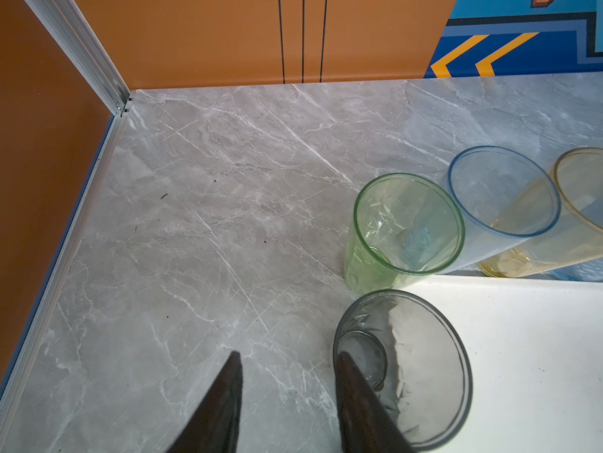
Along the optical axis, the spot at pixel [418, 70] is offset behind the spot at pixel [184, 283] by 17.7 cm.
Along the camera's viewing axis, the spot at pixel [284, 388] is 27.5 cm out.
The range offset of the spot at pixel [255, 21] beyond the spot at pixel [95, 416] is 15.1 cm.
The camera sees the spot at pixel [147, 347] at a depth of 28.9 cm.
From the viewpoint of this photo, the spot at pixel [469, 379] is 15.8 cm away.
